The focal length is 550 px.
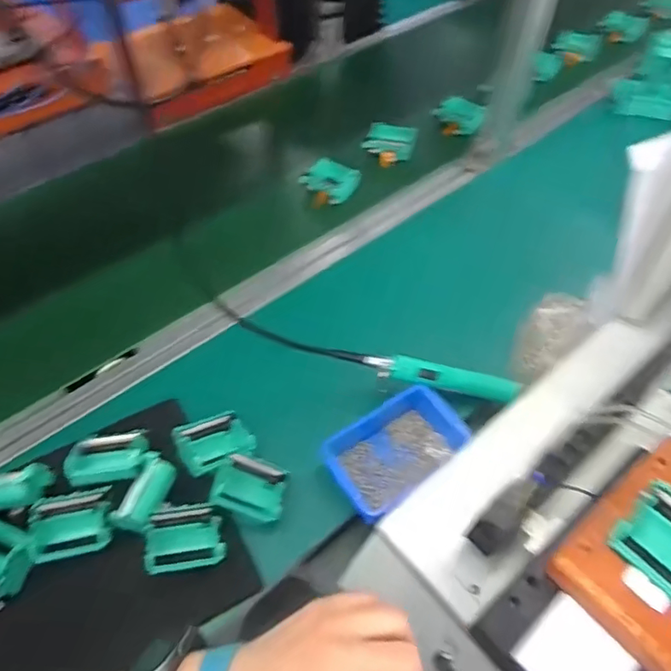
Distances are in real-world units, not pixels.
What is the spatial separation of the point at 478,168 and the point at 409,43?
21.55 inches

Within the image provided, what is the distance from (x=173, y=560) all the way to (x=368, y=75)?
120.9 centimetres

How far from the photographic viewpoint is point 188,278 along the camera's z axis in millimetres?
1077

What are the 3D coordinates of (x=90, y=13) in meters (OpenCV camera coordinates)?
(-0.394, -0.519, 0.886)

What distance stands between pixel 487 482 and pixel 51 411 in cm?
51.4

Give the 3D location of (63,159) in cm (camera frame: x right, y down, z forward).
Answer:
(-47.9, -31.1, 96.9)

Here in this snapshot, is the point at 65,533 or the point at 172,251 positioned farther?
the point at 172,251

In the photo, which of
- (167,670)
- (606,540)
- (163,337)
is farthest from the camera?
(163,337)

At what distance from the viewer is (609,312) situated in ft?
1.964

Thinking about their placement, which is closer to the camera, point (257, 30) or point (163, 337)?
point (163, 337)

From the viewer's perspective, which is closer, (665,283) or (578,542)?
(578,542)

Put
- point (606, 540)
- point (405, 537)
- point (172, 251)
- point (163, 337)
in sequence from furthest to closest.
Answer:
point (172, 251) > point (163, 337) > point (405, 537) > point (606, 540)

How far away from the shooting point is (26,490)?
1.852 feet

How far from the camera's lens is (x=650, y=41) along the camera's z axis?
124.7 centimetres

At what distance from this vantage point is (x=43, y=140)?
93.7 centimetres

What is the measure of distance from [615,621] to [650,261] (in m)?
0.356

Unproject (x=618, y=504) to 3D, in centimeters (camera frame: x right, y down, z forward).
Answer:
(20.1, 12.1, 39.2)

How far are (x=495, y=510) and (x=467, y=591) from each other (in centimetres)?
7.3

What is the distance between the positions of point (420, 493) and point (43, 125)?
0.863m

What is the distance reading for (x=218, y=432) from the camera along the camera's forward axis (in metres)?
0.622

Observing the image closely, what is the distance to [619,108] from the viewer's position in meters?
1.018

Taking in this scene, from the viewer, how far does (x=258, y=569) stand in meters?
0.557

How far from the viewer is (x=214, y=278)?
1.098 metres
